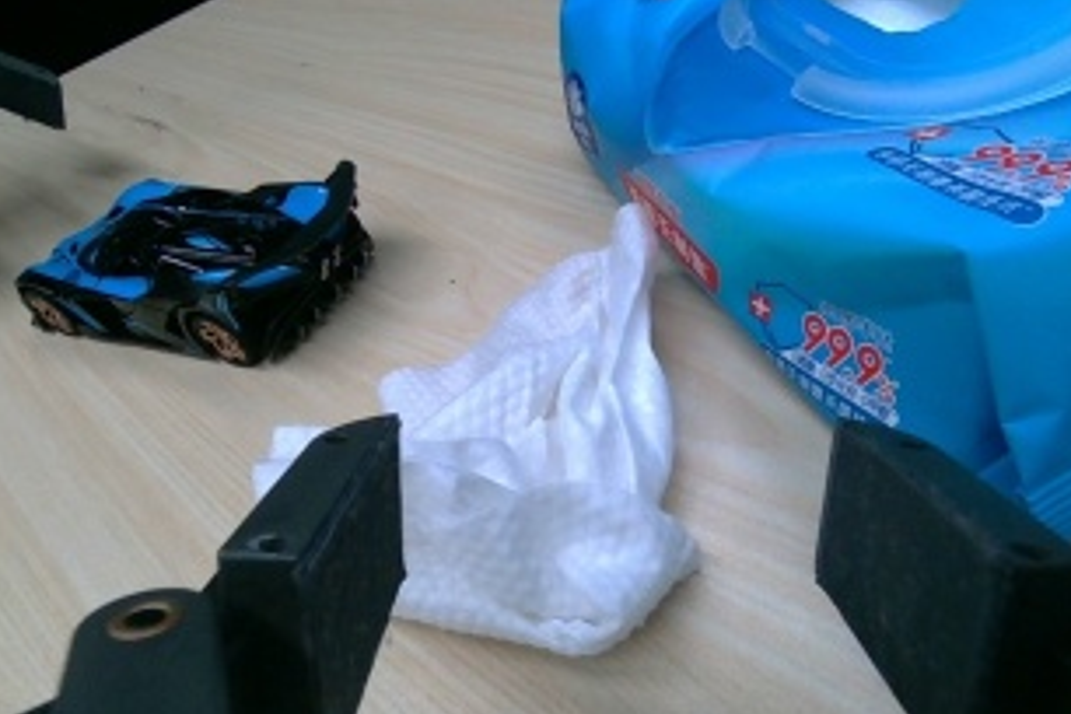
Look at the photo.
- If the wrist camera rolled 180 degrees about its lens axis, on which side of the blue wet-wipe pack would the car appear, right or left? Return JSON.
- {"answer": "right"}
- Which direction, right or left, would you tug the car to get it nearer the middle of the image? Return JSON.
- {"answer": "right"}
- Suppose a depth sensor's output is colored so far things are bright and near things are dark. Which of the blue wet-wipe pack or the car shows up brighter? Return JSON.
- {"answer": "the car"}
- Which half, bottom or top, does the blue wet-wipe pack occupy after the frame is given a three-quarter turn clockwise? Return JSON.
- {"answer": "top"}
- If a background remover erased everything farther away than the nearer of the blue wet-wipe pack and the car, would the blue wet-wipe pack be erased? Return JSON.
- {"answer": "no"}
